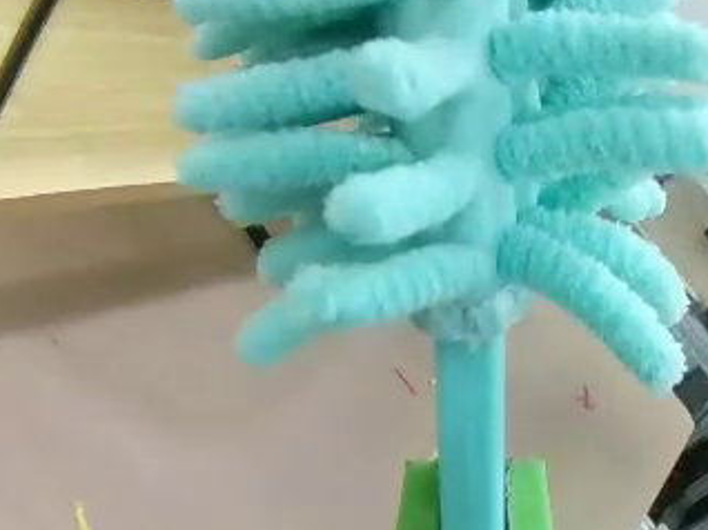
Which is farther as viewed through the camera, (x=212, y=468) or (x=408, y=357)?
(x=408, y=357)

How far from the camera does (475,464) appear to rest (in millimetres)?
110

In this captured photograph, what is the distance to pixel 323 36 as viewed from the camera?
0.10m

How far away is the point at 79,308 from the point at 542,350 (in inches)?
23.35

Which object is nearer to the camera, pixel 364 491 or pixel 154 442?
pixel 154 442

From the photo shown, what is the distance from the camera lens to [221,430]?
58.4cm

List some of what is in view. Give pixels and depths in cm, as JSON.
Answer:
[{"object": "turquoise duster", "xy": [437, 70], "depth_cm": 8.6}]

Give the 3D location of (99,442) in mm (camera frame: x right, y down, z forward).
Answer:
(-171, 114, 510)

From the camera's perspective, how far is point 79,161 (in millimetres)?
427

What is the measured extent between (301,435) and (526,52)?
570 mm

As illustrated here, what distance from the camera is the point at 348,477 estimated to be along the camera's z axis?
63.2cm

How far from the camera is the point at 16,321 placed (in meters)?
0.53

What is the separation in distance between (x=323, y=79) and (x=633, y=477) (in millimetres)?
930

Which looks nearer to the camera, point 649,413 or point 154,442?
point 154,442

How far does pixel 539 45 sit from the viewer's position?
8.8 cm

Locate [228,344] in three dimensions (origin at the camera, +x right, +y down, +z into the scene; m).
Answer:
(-0.103, 0.063, 0.651)

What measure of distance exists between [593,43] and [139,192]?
396 millimetres

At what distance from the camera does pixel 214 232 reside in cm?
73.0
